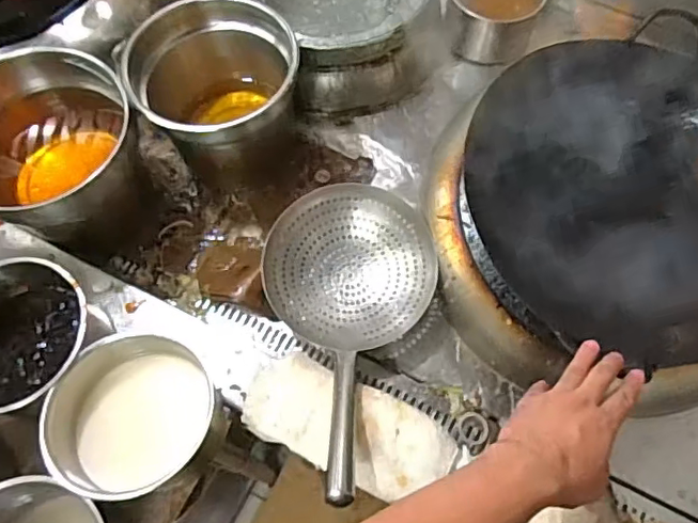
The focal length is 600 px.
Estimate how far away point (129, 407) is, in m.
0.621
